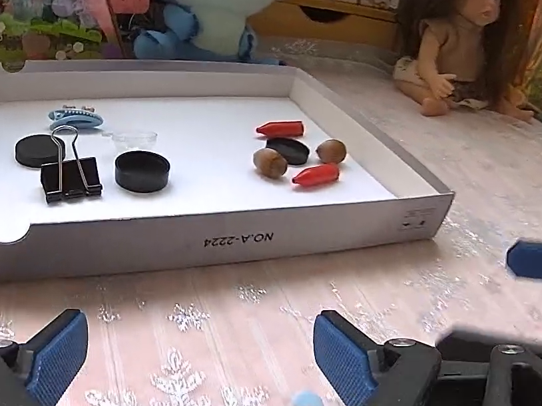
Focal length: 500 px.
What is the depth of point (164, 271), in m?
0.240
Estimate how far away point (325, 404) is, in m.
0.186
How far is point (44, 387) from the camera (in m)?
0.098
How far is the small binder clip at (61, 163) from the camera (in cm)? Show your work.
Real span ≈ 3.1 cm
Opposite edges: (41, 167), (94, 158)
Span in pixels = √((94 - 41)² + (167 - 158)²) = 54 px
Distance = focal length × real span / span in pixels = 500 × 3.1 / 54 = 28.7 cm
